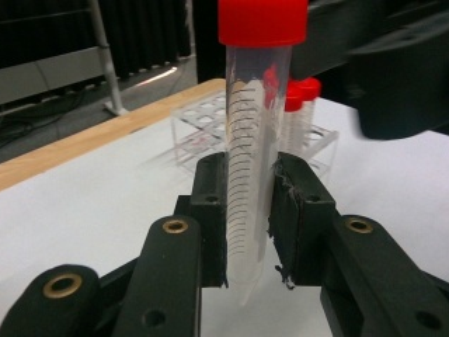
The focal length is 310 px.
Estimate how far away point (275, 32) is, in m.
0.066
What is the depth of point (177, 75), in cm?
233.4
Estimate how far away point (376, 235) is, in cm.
6.8
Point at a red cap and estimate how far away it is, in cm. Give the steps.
Pixel: (258, 23)
Edge pixels: (219, 23), (306, 23)
Apparent span = 306 − 219 = 87 px
True span ≈ 2.0 cm
Depth = focal length × true span / apparent span = 310 × 2.0 / 87 = 7.1 cm
